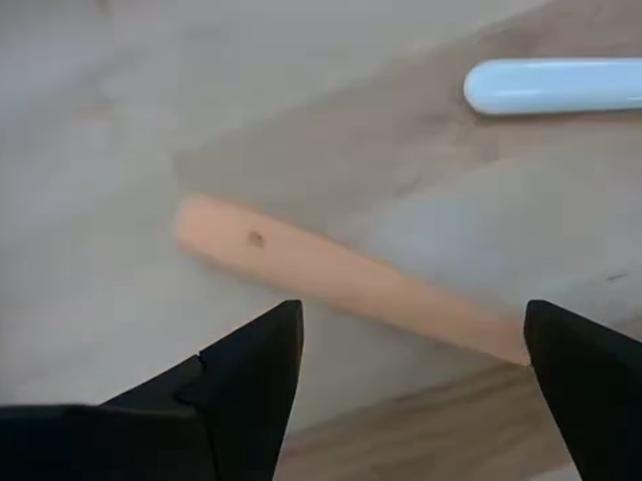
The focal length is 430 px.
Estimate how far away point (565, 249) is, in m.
0.123
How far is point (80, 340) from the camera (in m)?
0.128
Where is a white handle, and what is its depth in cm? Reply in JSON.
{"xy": [545, 86], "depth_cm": 12.3}
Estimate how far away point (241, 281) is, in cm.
12.8
